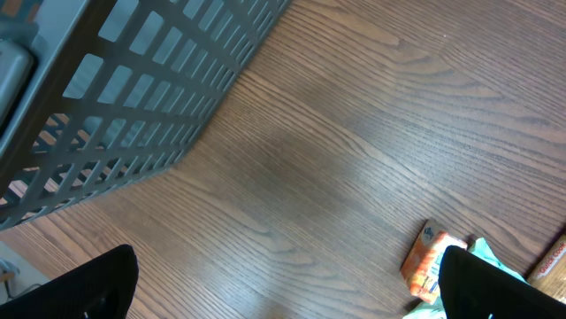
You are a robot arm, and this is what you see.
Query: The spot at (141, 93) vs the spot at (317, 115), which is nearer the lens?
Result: the spot at (141, 93)
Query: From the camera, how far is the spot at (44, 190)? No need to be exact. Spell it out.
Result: one hundred eighty-five millimetres
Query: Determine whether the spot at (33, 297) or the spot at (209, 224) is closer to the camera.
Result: the spot at (33, 297)
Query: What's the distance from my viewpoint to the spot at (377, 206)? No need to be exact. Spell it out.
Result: three hundred fifty millimetres
